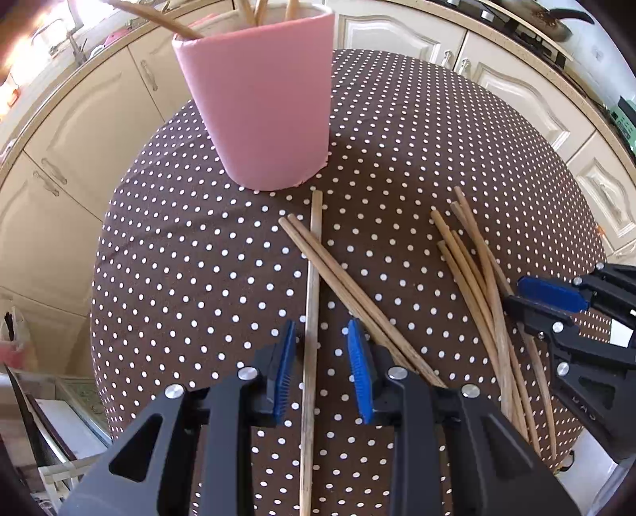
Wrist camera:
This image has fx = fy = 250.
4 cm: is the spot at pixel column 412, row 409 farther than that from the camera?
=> Yes.
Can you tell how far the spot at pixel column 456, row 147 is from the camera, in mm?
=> About 175 mm.
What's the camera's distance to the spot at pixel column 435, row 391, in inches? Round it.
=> About 3 in.
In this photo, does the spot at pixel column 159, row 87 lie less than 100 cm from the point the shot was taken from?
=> Yes.
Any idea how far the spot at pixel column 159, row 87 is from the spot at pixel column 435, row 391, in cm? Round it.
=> About 97 cm.
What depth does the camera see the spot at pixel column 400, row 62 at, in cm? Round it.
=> About 23 cm.
